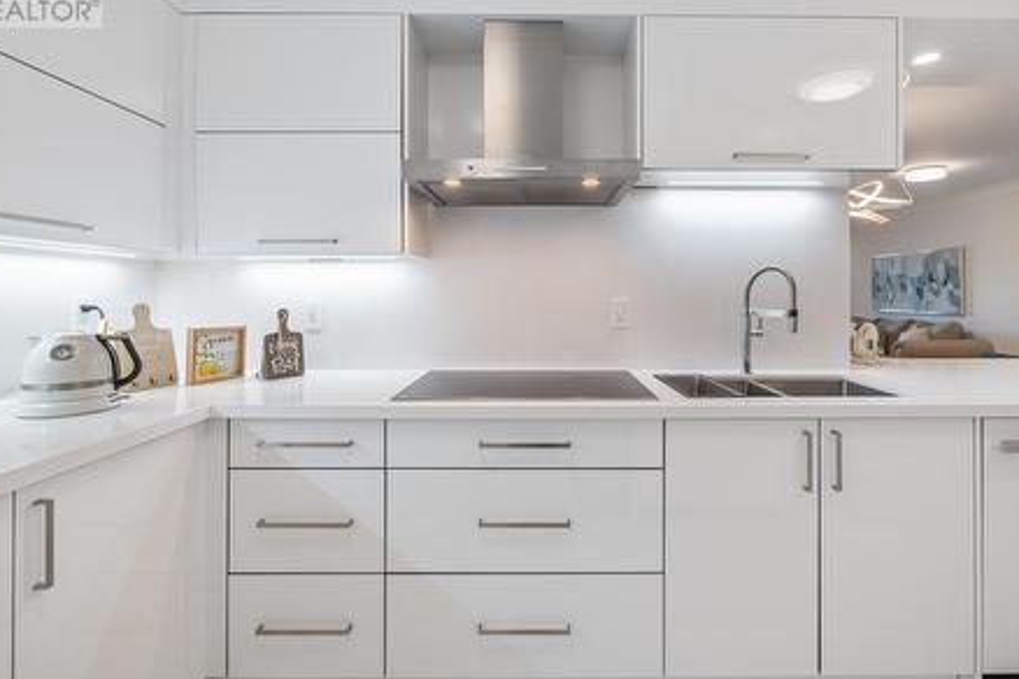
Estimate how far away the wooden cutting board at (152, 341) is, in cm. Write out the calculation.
Opposite edges: (146, 303), (155, 388)
Real size: about 28.3 cm
Size in the image = sqrt((155 - 146)^2 + (388 - 303)^2) = 85 px
Focal length: about 550 px
Distance from the camera = focal length * real size / size in the image = 550 * 28.3 / 85 = 183.1 cm
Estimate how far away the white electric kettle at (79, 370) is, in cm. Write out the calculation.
Opposite edges: (20, 376), (138, 376)
Real size: about 29.0 cm
Size in the image = 138 - 20 = 118 px
Distance from the camera = focal length * real size / size in the image = 550 * 29.0 / 118 = 135.2 cm
